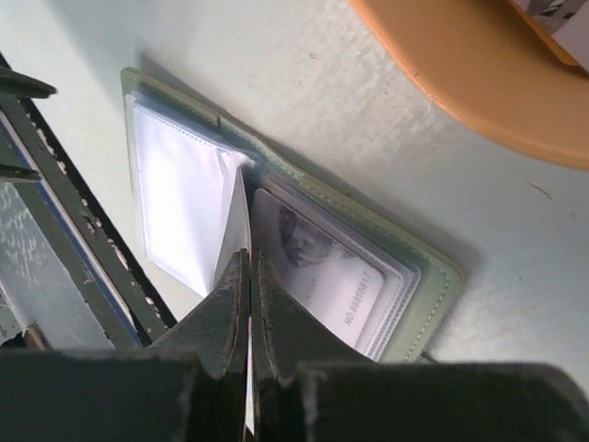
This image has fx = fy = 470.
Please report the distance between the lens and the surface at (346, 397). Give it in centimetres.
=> Roughly 3.2 centimetres from the viewpoint.
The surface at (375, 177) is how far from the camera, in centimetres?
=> The depth is 14.1 centimetres.
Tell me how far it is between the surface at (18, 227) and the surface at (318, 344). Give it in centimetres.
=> About 47.0 centimetres apart.
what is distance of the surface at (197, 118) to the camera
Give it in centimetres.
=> Depth: 18.1 centimetres.
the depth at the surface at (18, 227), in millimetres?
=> Its depth is about 453 millimetres.
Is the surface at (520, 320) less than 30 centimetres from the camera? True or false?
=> true
